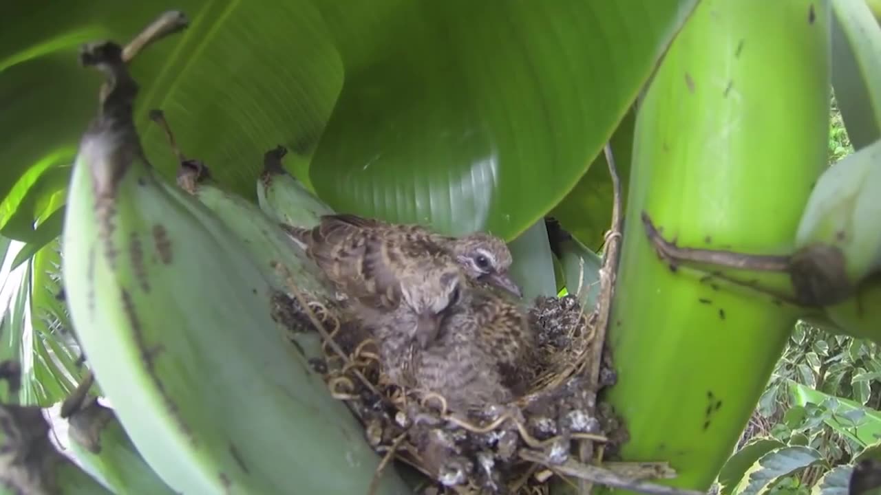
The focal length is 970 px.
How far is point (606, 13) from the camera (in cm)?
38.4
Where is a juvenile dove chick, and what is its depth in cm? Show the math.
Location: (396, 254)
Edges: (285, 230), (510, 263)
Span in pixels = sqrt((510 - 285)^2 + (263 - 230)^2) = 227 px
Physical span: about 12.3 cm
Depth = focal length * physical span / span in pixels = 970 * 12.3 / 227 = 52.6 cm
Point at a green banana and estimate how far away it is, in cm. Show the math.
Location: (249, 225)
Edges: (151, 117), (329, 298)
Span in pixels = sqrt((329 - 151)^2 + (298 - 117)^2) = 254 px
Physical span: about 10.9 cm
Depth = focal length * physical span / span in pixels = 970 * 10.9 / 254 = 41.6 cm
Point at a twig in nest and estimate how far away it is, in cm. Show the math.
Location: (604, 296)
Edges: (584, 491), (610, 146)
Span in pixels = sqrt((610 - 584)^2 + (491 - 146)^2) = 346 px
Physical span: about 14.1 cm
Depth = focal length * physical span / span in pixels = 970 * 14.1 / 346 = 39.5 cm
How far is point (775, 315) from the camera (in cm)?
34.5
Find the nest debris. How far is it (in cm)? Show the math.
Location: (478, 432)
Edges: (332, 393), (615, 416)
Span in pixels = sqrt((615 - 332)^2 + (416 - 393)^2) = 284 px
Physical span: about 11.2 cm
Depth = focal length * physical span / span in pixels = 970 * 11.2 / 284 = 38.3 cm
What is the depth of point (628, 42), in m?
0.374
